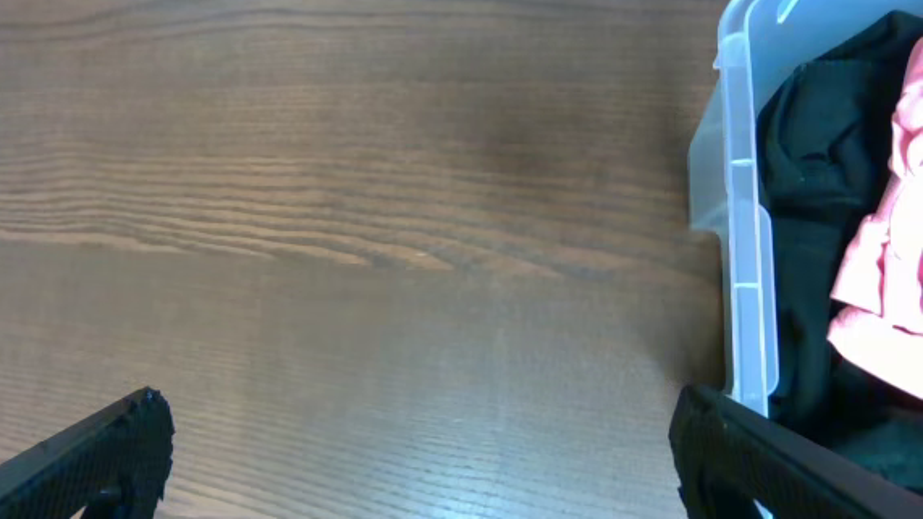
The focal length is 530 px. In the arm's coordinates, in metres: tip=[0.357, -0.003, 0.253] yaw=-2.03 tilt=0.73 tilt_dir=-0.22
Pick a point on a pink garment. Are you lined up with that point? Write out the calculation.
Pink garment: pixel (878, 325)
Going straight down, the gripper lands at: (491, 377)
Offset right in the image ≈ 0.174 m
Offset up in the image ≈ 0.026 m
Image right, in the arm's axes = (cos(yaw), sin(yaw)) = (cos(-2.03), sin(-2.03)) = (-0.443, -0.896)
Image up, in the arm's axes = (-sin(yaw), cos(yaw)) = (0.896, -0.443)
Move = offset right × image right + offset up × image up = 0.174 × (-0.443, -0.896) + 0.026 × (0.896, -0.443) = (-0.054, -0.167) m
New position = tip + move = (0.357, -0.003) + (-0.054, -0.167) = (0.303, -0.170) m
Length of the move = √((-0.054)² + (-0.167)²) = 0.176 m
Lined up (within 0.02 m)? 0.176 ≥ 0.02, so no
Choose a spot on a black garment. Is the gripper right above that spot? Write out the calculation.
Black garment: pixel (823, 117)
Going straight down, the gripper lands at: (491, 377)
Offset right in the image ≈ 0.169 m
Offset up in the image ≈ 0.125 m
Image right, in the arm's axes = (cos(yaw), sin(yaw)) = (cos(-2.03), sin(-2.03)) = (-0.443, -0.896)
Image up, in the arm's axes = (-sin(yaw), cos(yaw)) = (0.896, -0.443)
Move = offset right × image right + offset up × image up = 0.169 × (-0.443, -0.896) + 0.125 × (0.896, -0.443) = (0.037, -0.207) m
New position = tip + move = (0.357, -0.003) + (0.037, -0.207) = (0.394, -0.210) m
Length of the move = √(0.037² + (-0.207)²) = 0.210 m
Lined up (within 0.02 m)? 0.210 ≥ 0.02, so no
